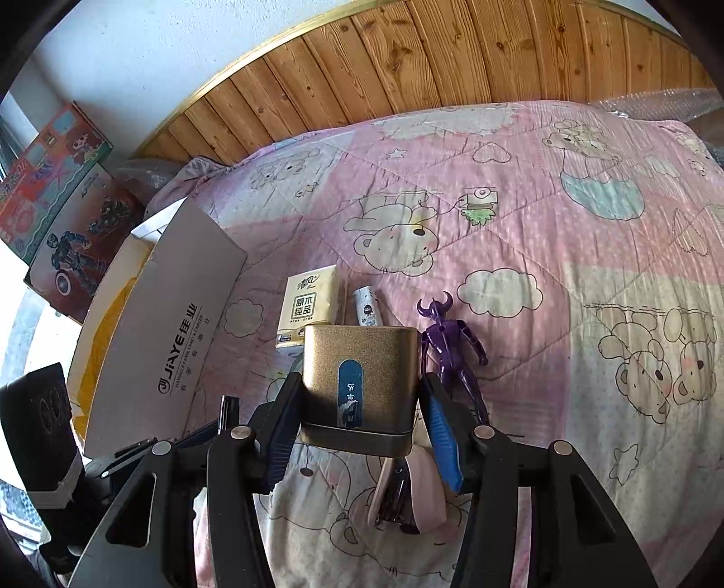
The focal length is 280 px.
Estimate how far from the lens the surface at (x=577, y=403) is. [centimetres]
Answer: 13.5
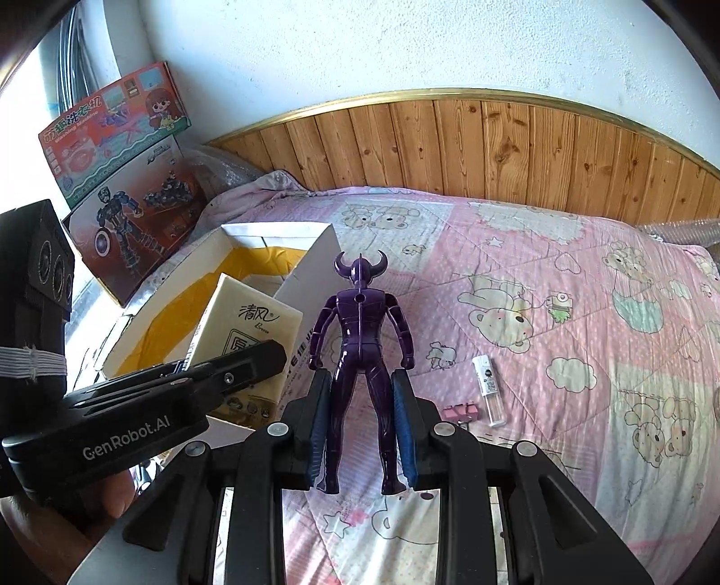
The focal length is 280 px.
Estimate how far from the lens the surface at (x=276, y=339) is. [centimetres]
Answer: 15.4
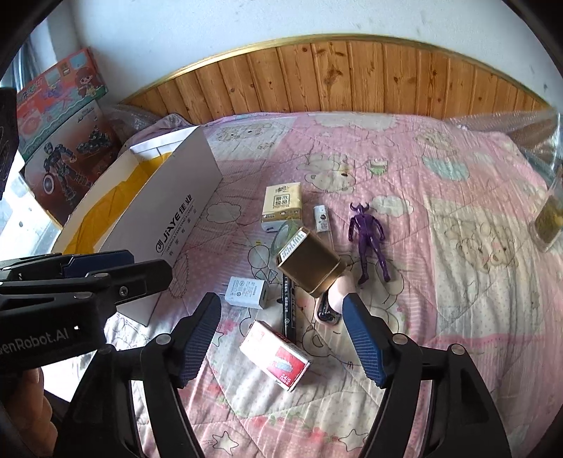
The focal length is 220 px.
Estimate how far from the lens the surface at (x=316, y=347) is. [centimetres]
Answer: 19.5
